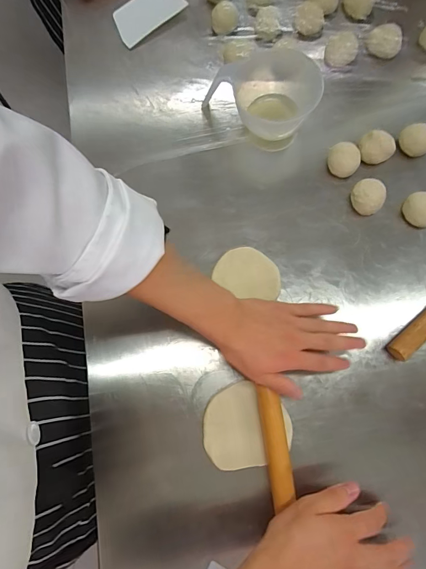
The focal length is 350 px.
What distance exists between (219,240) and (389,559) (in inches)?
16.14

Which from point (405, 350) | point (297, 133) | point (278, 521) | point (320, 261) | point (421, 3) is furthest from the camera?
point (421, 3)

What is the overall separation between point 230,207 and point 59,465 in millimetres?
397

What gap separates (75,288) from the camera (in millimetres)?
296

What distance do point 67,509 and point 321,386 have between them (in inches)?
13.77

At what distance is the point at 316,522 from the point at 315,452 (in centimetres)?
8.9

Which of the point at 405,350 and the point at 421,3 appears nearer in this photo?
the point at 405,350

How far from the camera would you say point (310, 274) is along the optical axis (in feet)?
1.578

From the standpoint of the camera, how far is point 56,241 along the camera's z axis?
0.831 ft

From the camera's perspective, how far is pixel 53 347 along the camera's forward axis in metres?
0.470

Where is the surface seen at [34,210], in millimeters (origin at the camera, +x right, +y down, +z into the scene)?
(-118, -49, 230)

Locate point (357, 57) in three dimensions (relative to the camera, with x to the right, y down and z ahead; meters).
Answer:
(0.232, -0.363, 0.559)

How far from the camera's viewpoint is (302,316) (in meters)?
0.421

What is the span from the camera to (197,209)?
1.682 ft

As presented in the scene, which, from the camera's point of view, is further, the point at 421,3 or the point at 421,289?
the point at 421,3

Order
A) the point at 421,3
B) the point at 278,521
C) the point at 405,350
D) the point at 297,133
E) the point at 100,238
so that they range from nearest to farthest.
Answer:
1. the point at 100,238
2. the point at 278,521
3. the point at 405,350
4. the point at 297,133
5. the point at 421,3

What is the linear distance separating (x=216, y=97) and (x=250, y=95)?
2.09 inches

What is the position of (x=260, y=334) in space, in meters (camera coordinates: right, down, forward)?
(0.053, 0.055, 0.388)

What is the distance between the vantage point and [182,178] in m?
0.527

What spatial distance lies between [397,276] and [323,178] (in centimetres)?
17.8

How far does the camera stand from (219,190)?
1.707 ft

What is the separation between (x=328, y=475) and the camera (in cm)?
41.9

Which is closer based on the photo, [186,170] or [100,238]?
[100,238]
